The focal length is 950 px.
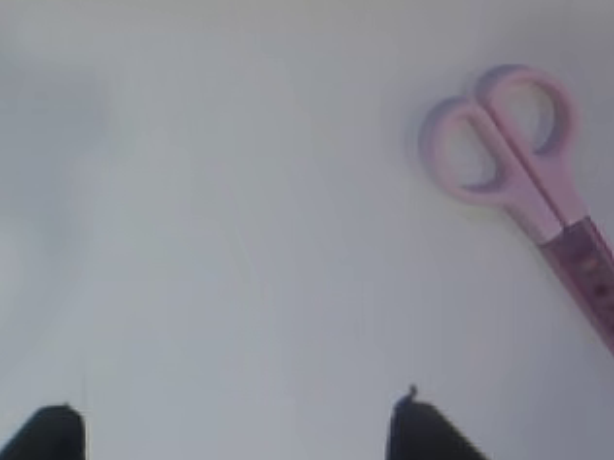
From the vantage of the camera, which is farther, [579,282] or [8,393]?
[579,282]

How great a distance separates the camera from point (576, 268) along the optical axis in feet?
1.049

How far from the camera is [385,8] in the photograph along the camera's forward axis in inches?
12.51

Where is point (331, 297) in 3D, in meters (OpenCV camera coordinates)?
(0.008, 0.022, 0.310)

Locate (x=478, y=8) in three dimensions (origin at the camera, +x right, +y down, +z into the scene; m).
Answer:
(0.057, -0.073, 0.324)

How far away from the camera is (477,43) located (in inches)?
12.71

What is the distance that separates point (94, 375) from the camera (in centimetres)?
29.5

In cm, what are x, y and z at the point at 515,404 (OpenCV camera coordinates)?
(6.7, 5.7, 32.0)

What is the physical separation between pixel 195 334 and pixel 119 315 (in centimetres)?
2.5

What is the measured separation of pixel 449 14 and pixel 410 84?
27 mm

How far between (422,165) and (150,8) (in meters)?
0.102

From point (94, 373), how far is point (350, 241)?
92 mm

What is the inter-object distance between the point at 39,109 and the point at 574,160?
17.6 centimetres

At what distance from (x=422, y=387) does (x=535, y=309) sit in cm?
4.5

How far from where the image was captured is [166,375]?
29.9 centimetres

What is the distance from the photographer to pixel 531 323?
0.322m

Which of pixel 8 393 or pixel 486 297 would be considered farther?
pixel 486 297

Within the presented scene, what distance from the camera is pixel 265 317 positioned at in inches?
12.05

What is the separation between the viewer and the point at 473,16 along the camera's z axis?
1.060ft

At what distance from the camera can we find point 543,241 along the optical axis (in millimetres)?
320
